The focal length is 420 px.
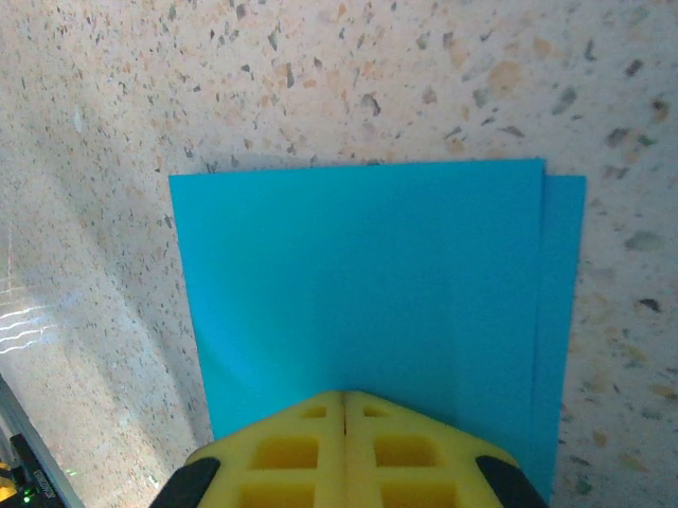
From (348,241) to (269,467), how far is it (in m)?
0.04

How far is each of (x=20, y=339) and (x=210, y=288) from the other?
0.33 m

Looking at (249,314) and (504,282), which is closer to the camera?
(504,282)

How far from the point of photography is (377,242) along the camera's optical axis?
3.04 inches

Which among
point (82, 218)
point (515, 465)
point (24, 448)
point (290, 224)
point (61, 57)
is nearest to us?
point (515, 465)

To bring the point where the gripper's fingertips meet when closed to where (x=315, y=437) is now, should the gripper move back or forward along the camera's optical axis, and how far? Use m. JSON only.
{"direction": "back", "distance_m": 0.022}

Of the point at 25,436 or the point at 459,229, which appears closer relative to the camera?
the point at 459,229

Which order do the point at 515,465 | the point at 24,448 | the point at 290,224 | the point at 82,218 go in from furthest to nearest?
1. the point at 24,448
2. the point at 82,218
3. the point at 290,224
4. the point at 515,465

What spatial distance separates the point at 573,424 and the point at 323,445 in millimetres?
39

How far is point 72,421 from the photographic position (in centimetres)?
27.9

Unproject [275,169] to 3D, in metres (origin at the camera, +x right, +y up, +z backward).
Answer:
(-0.015, 0.020, -0.093)

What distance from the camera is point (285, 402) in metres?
0.11

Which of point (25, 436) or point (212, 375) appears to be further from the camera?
point (25, 436)

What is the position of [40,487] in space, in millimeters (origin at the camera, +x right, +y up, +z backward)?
(-286, -219, -392)

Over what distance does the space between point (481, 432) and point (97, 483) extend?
29.4 cm

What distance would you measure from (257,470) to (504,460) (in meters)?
0.04

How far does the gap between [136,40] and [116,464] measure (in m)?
0.22

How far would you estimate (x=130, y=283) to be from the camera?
16.2 cm

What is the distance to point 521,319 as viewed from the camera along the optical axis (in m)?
0.06

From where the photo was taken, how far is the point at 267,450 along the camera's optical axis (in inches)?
2.81

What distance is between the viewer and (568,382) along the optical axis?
61mm

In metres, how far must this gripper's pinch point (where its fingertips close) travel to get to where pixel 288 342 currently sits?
0.02

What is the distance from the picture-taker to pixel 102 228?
6.67 inches

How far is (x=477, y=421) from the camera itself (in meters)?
0.07

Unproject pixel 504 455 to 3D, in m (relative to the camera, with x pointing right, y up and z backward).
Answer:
(0.025, -0.031, -0.064)

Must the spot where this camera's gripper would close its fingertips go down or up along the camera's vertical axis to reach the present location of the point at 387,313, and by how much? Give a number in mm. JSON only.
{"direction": "up", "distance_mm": 24}

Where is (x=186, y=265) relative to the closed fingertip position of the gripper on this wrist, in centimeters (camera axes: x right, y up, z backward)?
(-4.6, 3.3, -2.7)
